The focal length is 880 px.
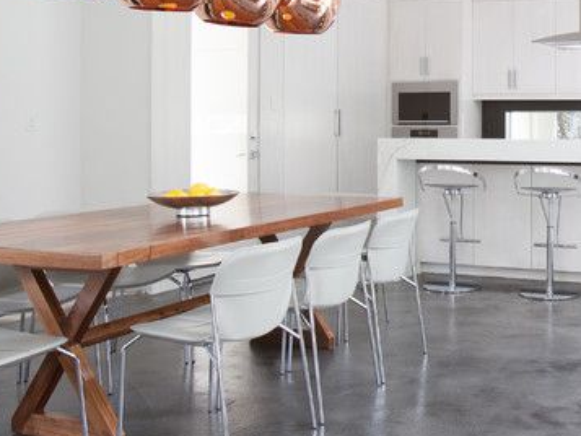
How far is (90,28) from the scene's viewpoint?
5918 millimetres

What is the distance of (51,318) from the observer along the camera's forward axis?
10.9ft

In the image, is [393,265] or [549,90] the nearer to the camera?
[393,265]

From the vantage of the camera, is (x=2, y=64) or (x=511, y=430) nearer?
(x=511, y=430)

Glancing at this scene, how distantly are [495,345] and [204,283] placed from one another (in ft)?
7.37

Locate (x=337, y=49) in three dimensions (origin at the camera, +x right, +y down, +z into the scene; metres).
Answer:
(0.38, -1.37, 7.19)

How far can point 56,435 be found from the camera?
3454 millimetres

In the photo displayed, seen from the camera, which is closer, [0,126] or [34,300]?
[34,300]

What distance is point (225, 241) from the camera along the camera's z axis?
3359 millimetres

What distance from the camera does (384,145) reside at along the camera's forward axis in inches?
244

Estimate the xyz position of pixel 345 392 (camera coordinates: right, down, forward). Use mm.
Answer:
(244, 719, 3807)

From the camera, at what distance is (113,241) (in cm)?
317

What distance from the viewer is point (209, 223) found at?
3.59 metres

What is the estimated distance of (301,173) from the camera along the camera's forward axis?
22.4 ft

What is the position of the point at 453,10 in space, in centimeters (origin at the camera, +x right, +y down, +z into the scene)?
(143, -186, 771)

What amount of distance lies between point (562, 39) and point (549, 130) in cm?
206

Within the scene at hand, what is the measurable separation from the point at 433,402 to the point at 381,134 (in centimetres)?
468

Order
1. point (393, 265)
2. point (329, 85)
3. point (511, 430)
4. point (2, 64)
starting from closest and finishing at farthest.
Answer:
point (511, 430) → point (393, 265) → point (2, 64) → point (329, 85)

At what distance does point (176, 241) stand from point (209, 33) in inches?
124

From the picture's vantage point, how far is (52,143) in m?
5.89

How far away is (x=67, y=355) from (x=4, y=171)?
8.25ft

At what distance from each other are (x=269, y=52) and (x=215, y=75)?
1.67 ft

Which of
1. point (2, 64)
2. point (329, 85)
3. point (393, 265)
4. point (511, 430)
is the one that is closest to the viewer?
point (511, 430)
